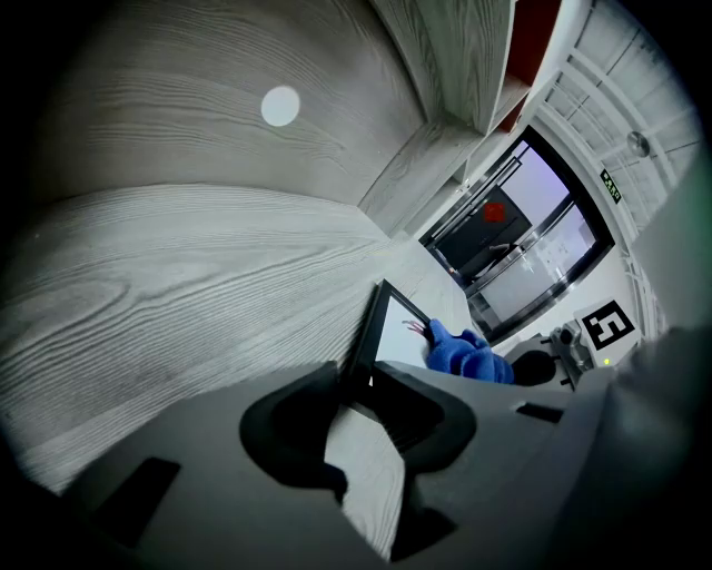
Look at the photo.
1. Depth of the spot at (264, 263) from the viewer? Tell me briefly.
It's 0.130 m away.
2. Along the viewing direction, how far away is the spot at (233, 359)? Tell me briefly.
Roughly 0.075 m.
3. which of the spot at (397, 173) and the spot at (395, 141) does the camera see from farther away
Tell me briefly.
I think the spot at (397, 173).
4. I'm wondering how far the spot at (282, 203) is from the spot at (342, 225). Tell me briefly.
0.106 m
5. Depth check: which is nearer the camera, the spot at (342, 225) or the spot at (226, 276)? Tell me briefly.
The spot at (226, 276).
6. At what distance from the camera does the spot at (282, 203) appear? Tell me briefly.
The camera is 0.212 m from the spot at (282, 203).
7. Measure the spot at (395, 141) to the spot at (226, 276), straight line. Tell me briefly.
Around 0.411 m, point to point.
